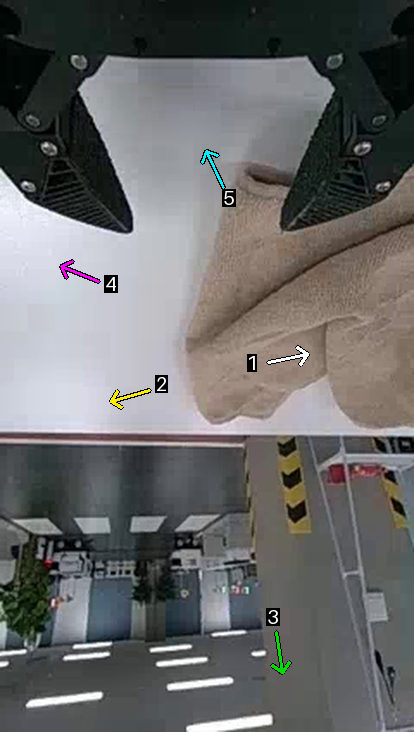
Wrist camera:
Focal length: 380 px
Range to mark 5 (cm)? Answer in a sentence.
From the lens, mark 5 is about 22.3 centimeters away.
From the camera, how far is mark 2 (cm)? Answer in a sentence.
Mark 2 is at a depth of 47.9 centimeters.
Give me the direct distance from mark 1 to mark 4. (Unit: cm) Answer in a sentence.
Mark 1 and mark 4 are 24.6 centimeters apart.
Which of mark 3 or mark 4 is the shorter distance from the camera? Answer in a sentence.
Of mark 4 and mark 3, the one nearer the lens is mark 4.
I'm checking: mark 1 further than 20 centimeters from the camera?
Yes
